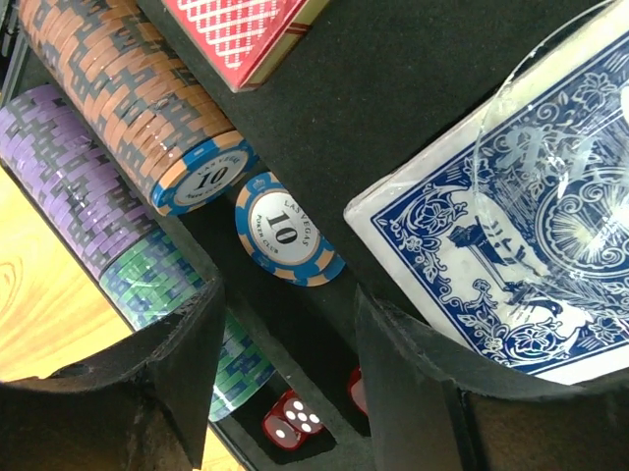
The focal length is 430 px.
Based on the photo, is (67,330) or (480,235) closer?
(480,235)

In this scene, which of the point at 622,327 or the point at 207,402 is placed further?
the point at 207,402

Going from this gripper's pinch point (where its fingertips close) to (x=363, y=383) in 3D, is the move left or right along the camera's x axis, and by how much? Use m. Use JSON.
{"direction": "right", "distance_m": 0.024}

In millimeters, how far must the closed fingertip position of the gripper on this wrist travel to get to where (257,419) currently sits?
69

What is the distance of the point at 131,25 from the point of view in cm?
11.9

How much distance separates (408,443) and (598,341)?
4.8 centimetres

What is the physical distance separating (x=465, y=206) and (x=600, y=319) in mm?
37

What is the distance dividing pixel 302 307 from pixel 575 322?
0.288 ft

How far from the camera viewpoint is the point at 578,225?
8.5 centimetres

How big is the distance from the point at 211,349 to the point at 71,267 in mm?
212

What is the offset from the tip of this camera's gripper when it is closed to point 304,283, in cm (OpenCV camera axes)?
(0.5, -0.2, 0.4)

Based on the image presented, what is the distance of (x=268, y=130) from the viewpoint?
0.388ft

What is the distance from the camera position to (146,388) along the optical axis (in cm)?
6.5

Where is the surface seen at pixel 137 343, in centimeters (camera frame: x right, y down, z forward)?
(-3.7, 2.3, 8.7)

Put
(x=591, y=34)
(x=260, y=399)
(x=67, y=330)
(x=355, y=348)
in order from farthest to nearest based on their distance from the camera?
1. (x=67, y=330)
2. (x=260, y=399)
3. (x=355, y=348)
4. (x=591, y=34)

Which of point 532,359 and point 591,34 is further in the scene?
point 532,359

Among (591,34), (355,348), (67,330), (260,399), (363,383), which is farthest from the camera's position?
(67,330)

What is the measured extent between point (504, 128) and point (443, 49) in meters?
0.023

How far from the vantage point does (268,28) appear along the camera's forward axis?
0.099 metres

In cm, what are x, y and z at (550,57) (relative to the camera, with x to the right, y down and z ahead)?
(4.1, -3.1, 7.6)

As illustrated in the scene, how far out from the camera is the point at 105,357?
79 mm

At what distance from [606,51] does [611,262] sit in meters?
0.039

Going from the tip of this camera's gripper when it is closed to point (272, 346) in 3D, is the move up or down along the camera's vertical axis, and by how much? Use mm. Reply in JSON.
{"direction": "down", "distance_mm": 20}

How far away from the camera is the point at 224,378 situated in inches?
5.78

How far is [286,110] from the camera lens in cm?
11.4

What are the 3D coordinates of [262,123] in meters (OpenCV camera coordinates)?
(-0.014, -0.031, 0.118)

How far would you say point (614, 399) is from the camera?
0.038 meters
